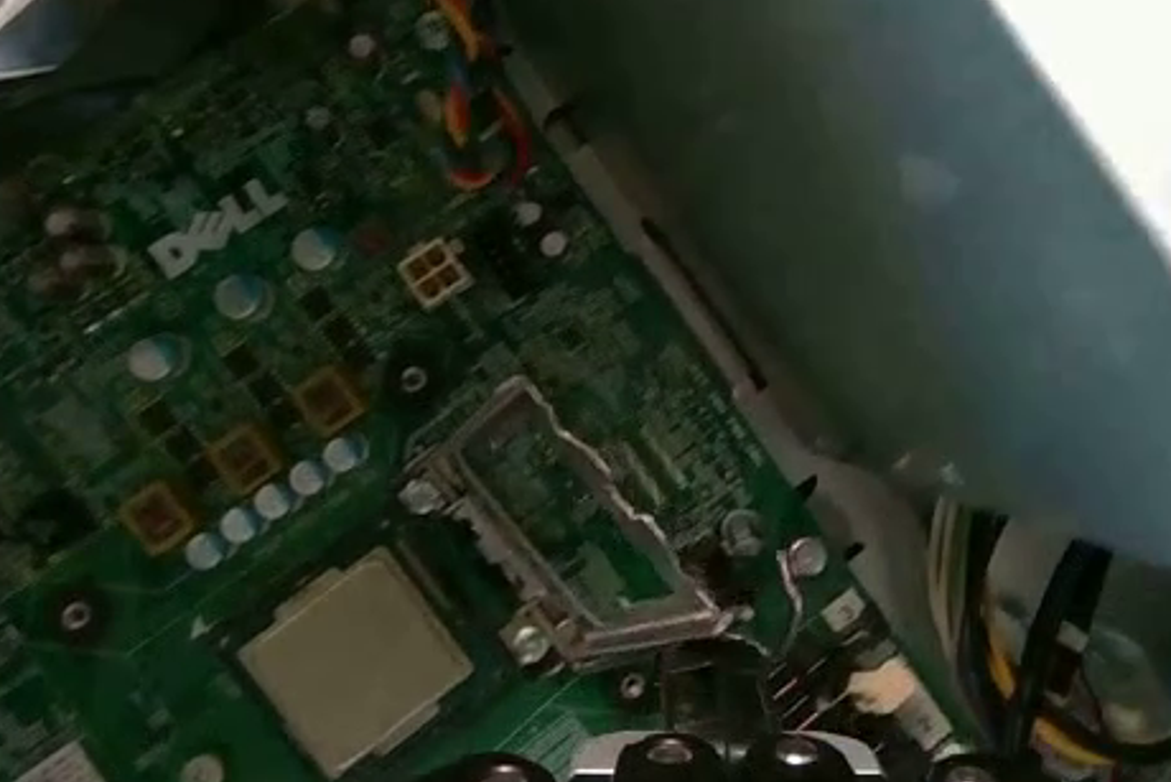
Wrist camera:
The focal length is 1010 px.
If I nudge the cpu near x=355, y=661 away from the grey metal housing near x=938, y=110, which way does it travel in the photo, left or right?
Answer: left
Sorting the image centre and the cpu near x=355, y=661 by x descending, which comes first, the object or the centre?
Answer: the centre
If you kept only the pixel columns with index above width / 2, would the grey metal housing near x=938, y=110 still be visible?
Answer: yes
